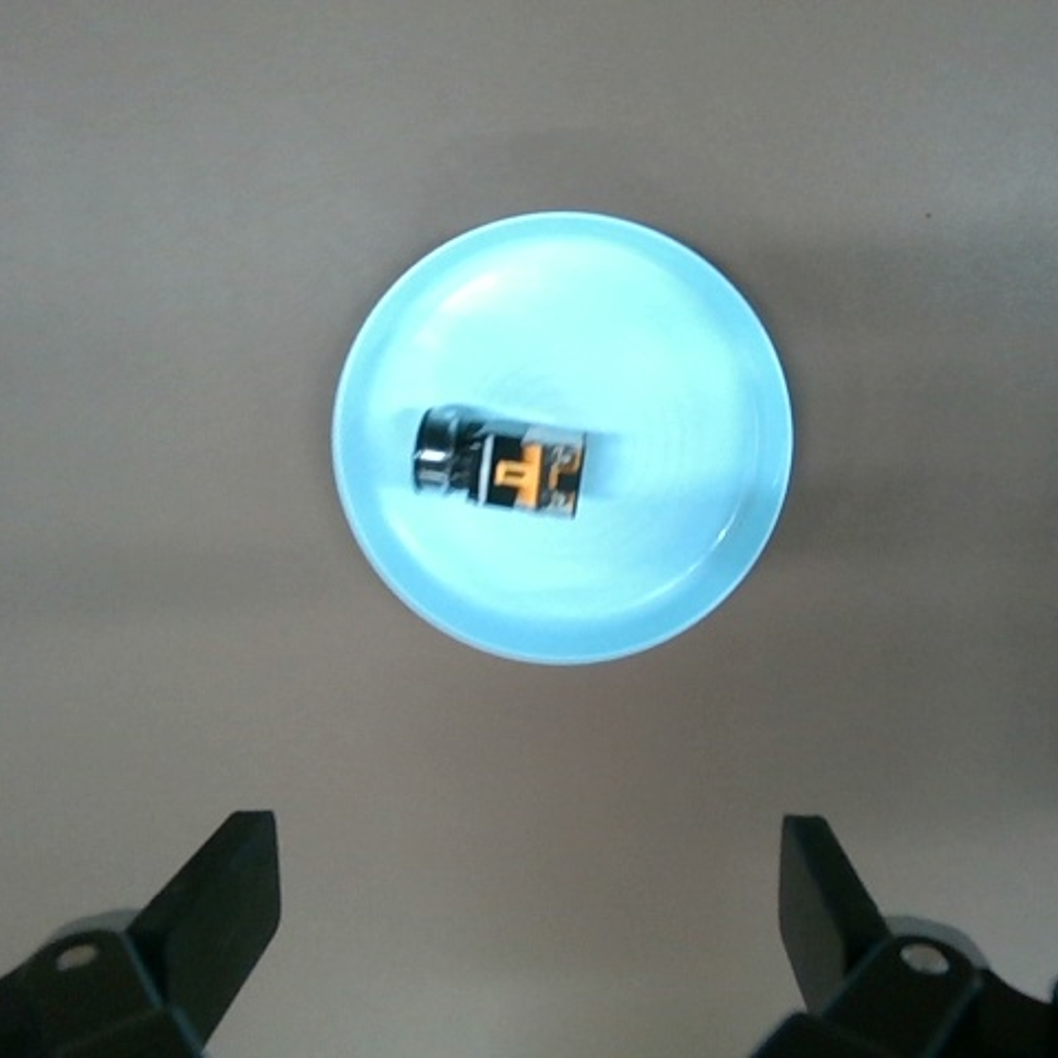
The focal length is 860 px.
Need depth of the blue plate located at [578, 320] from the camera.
342 mm.
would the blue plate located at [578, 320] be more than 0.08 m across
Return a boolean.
True
